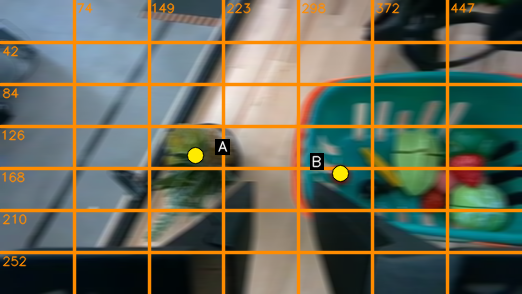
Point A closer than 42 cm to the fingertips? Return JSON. {"estimate": true}
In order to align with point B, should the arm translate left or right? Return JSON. {"estimate": "right"}
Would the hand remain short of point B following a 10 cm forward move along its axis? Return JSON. {"estimate": true}
